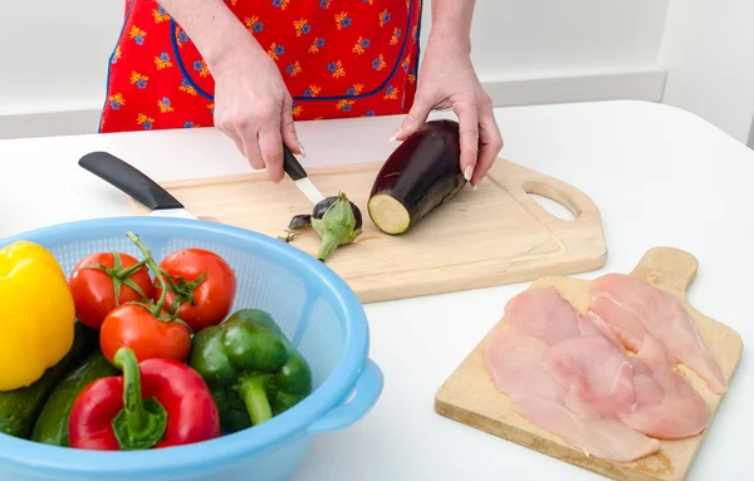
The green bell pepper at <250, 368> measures 72 millimeters across.
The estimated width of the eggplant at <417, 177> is 69 millimeters.
